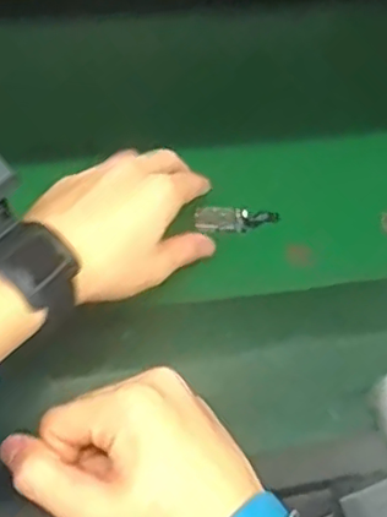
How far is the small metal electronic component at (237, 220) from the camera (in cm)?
50.5
